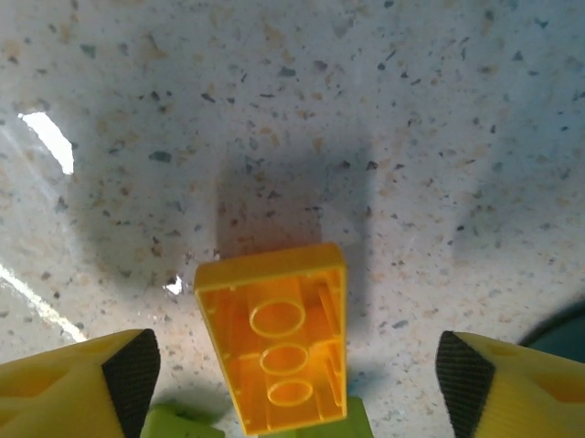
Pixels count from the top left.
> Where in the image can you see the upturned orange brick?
column 274, row 338
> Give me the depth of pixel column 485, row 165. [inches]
3.6 in
